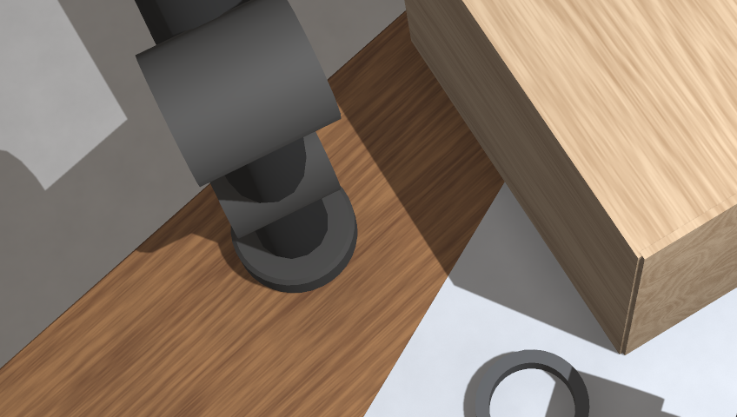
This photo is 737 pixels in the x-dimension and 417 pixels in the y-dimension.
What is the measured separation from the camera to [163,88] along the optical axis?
1.01 m

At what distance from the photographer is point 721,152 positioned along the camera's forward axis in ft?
4.26

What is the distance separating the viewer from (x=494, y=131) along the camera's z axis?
153.6 centimetres

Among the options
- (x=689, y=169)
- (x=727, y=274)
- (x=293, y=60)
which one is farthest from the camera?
(x=727, y=274)

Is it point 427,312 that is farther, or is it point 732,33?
point 427,312

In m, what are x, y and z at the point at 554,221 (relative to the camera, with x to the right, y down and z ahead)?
(0.160, 0.011, 1.505)

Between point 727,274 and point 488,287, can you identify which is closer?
point 727,274

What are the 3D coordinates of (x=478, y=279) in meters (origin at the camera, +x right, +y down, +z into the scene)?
(0.101, 0.065, 1.604)

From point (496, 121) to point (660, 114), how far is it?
8.53 inches

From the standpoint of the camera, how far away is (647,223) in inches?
50.71

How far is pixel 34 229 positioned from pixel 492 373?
953 mm

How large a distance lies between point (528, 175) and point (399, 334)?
0.20 m

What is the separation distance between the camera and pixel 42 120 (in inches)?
93.19

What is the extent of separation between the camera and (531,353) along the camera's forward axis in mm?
1554

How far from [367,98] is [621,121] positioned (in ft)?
1.33

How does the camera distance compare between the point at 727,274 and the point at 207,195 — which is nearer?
the point at 727,274

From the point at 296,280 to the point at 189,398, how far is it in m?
0.15

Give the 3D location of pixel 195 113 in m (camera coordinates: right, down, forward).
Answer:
(-0.100, -0.055, 1.008)

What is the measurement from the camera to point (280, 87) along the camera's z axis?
1.01 m

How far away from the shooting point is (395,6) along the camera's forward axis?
2371mm

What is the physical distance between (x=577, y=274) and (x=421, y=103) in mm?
238

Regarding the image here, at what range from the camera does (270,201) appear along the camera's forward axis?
4.623ft

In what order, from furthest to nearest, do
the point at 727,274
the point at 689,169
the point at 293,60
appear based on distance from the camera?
1. the point at 727,274
2. the point at 689,169
3. the point at 293,60
